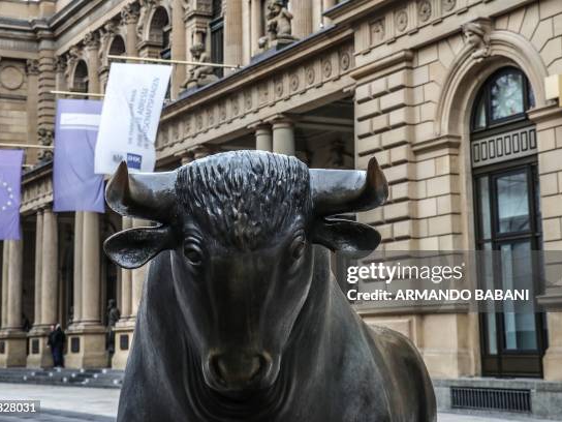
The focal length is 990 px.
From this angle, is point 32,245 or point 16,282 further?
point 32,245

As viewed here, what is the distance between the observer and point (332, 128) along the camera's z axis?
2790cm

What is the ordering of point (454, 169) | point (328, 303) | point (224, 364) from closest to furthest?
point (224, 364) < point (328, 303) < point (454, 169)

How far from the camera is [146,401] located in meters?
2.87

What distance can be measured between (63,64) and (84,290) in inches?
622

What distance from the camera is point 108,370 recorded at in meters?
33.1

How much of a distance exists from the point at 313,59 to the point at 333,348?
21479 mm

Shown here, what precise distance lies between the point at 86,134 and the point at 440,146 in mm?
10571

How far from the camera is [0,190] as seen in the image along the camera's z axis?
3313 centimetres

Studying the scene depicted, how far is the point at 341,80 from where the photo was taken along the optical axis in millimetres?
22692

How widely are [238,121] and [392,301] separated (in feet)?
31.7

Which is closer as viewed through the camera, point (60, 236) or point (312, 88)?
point (312, 88)

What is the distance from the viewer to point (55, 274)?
41.7 m

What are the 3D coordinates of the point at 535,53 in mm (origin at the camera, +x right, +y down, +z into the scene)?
(4387, -2714, 17108)

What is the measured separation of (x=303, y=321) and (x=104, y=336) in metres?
36.1

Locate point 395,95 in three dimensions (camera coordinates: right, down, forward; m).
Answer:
(2.32, -2.34, 20.16)

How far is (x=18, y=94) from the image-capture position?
51.9 meters

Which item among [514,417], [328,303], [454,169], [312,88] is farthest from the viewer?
[312,88]

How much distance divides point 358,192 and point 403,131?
1762cm

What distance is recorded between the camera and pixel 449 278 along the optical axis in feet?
60.2

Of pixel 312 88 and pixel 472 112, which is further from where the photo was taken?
pixel 312 88

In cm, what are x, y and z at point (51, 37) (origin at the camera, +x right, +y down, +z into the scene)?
(-1153, -868, 4975)

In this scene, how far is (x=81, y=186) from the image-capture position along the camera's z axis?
85.2 ft
